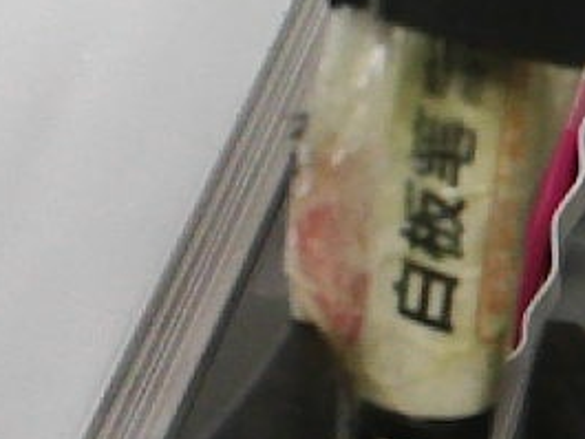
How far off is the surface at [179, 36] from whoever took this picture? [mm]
approx. 272mm
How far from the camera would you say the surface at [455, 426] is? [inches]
approx. 4.4in
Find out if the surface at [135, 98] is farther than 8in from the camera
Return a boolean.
true
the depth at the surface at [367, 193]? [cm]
approx. 10.9cm
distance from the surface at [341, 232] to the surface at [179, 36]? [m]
approx. 0.171m
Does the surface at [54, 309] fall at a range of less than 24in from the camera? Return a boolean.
true
